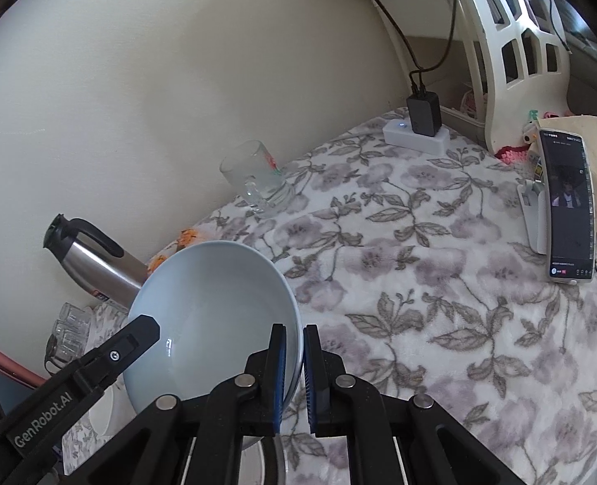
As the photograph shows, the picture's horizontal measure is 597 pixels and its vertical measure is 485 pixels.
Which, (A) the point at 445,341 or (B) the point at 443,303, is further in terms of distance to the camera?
(B) the point at 443,303

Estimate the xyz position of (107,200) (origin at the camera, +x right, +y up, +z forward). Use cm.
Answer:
(-44.7, 10.9, 46.8)

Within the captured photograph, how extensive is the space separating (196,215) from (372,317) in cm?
47.8

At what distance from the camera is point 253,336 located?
5.52 inches

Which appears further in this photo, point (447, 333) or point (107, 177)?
point (107, 177)

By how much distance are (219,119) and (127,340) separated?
46.9cm

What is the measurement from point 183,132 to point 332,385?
1.724 ft

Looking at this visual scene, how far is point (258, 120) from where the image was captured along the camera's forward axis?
481mm

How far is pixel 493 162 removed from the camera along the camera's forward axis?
29.3 cm

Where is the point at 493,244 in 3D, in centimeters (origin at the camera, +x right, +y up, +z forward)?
(22.7, 0.4, 23.1)

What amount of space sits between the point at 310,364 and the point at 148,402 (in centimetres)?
11.5

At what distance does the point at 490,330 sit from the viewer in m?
0.185

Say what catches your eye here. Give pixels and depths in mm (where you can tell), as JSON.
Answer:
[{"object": "power strip", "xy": [416, 136], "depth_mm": 359}, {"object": "stand", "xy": [538, 225]}]

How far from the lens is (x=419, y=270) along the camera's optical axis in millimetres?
259

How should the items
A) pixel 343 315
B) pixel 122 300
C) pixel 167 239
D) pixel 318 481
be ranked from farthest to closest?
1. pixel 167 239
2. pixel 122 300
3. pixel 343 315
4. pixel 318 481

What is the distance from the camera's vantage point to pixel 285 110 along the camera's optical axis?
48.1 cm

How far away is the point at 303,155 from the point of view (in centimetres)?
51.5

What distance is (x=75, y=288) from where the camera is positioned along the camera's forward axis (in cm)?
56.5
